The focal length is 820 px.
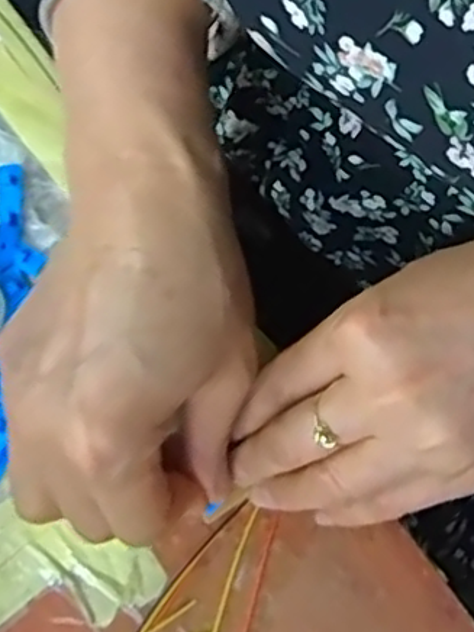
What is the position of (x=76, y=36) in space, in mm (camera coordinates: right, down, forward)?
(-51, -90, 268)

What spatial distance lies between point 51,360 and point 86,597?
0.114 meters

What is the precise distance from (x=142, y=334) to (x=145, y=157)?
0.174 ft

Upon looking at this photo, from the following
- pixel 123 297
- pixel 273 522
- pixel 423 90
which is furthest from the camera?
pixel 273 522

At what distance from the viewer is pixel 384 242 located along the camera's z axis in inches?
13.49

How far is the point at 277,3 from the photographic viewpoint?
19.4cm

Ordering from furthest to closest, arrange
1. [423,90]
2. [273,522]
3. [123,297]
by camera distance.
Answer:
[273,522], [123,297], [423,90]

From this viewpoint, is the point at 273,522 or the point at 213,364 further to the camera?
the point at 273,522

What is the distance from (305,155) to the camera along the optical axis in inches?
13.24

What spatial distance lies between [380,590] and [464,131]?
19.1cm

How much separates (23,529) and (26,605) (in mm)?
27

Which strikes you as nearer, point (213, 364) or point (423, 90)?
point (423, 90)

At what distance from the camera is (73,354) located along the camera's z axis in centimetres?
25.2

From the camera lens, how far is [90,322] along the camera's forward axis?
0.250m

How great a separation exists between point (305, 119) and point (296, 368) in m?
0.107

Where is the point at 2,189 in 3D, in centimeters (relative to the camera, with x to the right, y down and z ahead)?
(-9.3, -5.2, 34.5)

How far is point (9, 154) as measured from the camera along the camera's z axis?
0.351 meters

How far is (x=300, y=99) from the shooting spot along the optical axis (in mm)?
313

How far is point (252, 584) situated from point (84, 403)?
4.43 inches

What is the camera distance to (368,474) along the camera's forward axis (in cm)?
26.3

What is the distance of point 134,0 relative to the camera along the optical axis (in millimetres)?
254

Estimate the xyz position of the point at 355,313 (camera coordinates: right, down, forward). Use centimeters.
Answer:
(3.7, -0.1, 25.2)
